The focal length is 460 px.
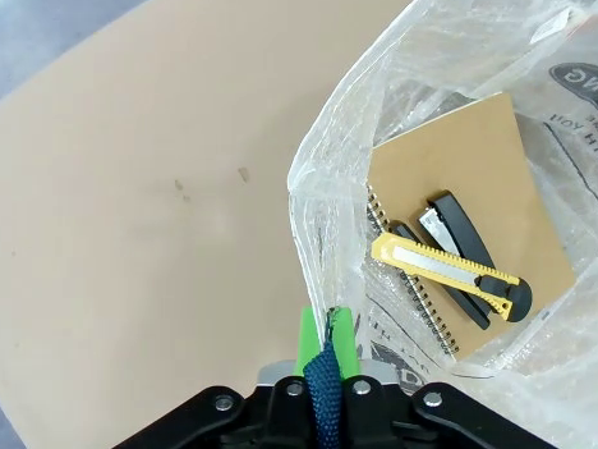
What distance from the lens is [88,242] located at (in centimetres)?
40.4

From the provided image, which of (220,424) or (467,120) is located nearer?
(220,424)

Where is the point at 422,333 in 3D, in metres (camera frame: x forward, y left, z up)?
(0.301, -0.083, -0.075)

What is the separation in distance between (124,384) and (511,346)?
34.9 cm

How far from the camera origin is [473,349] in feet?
0.97

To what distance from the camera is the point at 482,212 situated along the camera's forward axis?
28.5cm

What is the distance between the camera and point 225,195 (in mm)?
400

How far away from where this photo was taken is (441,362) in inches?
12.02

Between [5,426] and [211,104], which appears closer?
[211,104]

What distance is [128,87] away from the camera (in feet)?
1.29

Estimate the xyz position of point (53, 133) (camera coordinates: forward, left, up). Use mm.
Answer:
(398, 239, 84)

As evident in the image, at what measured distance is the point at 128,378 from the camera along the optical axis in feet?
1.35

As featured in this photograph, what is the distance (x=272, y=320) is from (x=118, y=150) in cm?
20.8

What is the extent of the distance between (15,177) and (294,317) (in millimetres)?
306

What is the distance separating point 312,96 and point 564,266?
25.0 cm

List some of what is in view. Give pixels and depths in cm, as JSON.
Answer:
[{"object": "tan spiral notebook", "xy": [467, 209], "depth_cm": 28.2}, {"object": "yellow utility knife", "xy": [446, 265], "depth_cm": 26.0}, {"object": "black stapler", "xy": [461, 236], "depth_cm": 27.0}]

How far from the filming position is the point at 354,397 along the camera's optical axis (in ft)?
0.33
